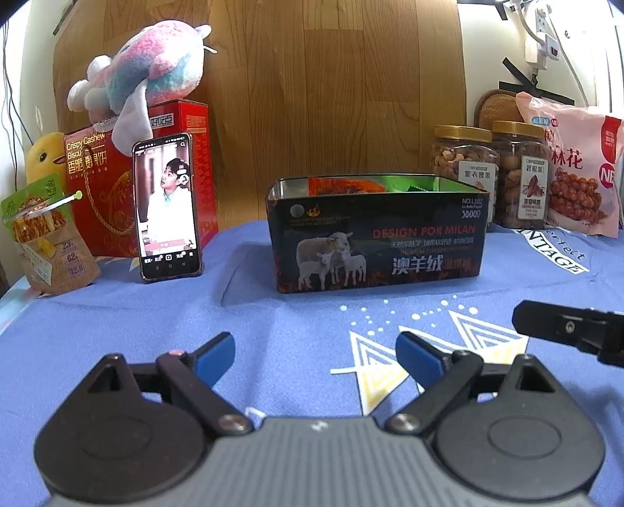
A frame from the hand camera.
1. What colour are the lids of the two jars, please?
Gold
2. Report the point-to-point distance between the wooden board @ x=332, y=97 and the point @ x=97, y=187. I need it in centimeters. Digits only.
36.2
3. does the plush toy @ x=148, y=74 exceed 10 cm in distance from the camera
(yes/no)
yes
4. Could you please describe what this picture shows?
A robot gripper faces a cloth-covered table holding snack bags, jars, boxes, a propped-up phone and a plush toy, with a wooden panel behind.
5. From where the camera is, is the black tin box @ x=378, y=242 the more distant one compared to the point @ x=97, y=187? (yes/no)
no
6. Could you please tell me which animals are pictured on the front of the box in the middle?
A sheep and lambs
